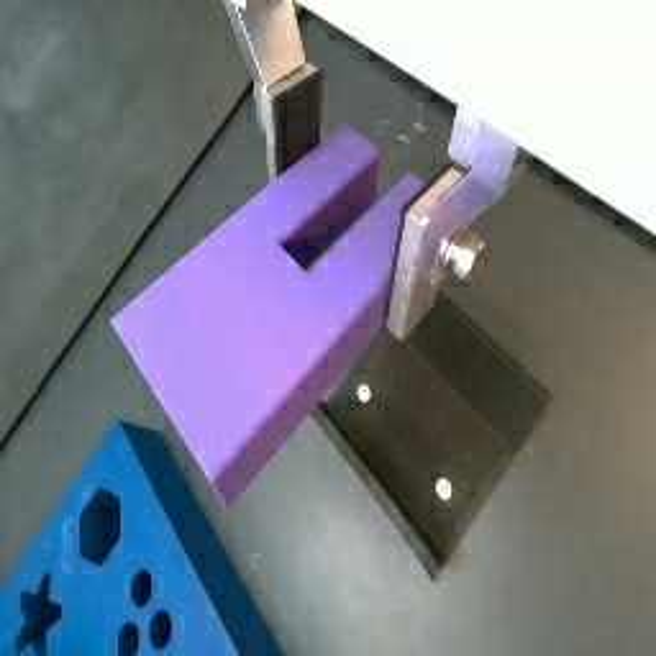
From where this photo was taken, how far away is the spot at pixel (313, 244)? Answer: About 0.156 m from the camera.
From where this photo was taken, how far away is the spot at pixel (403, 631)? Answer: About 0.268 m from the camera.
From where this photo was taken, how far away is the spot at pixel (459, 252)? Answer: About 0.113 m from the camera.
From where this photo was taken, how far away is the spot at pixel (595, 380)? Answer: About 0.267 m from the camera.
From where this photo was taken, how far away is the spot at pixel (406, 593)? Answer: About 0.273 m from the camera.
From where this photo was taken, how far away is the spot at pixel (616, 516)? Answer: About 0.246 m from the camera.
